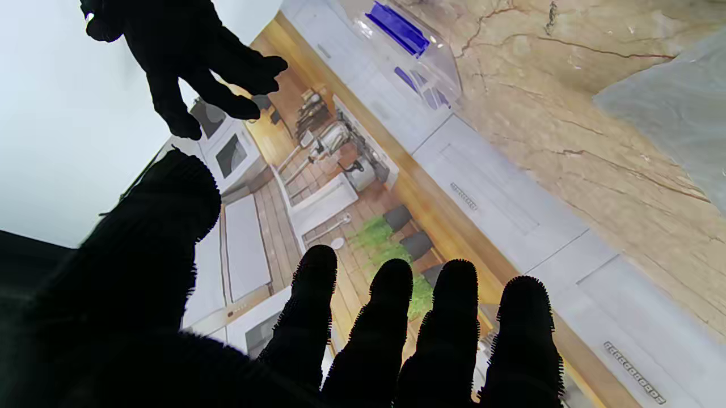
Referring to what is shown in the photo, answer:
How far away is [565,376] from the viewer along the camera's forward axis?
1.336 feet

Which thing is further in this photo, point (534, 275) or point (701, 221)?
point (534, 275)

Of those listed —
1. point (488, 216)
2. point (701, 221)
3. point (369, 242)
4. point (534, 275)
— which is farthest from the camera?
point (369, 242)

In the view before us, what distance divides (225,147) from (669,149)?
44.59 inches

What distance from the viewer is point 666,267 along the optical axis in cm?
33.7

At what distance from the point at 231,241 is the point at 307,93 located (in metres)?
0.500

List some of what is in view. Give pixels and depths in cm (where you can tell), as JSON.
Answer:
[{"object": "crate", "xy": [408, 51], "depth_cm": 45.2}, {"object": "film", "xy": [675, 114]}]

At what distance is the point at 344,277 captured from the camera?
62.2cm

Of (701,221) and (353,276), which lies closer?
(701,221)

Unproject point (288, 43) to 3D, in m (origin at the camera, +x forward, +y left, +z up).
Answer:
(1.075, 0.232, 0.594)

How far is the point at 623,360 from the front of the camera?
391mm

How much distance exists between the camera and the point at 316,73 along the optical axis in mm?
973

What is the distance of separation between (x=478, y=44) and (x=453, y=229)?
32.1 centimetres

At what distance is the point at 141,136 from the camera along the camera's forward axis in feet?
4.401

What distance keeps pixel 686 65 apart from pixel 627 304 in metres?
0.363

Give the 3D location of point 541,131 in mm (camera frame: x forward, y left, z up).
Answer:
(377, -228, 102)

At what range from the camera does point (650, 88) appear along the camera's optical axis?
202 mm

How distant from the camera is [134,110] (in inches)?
49.71
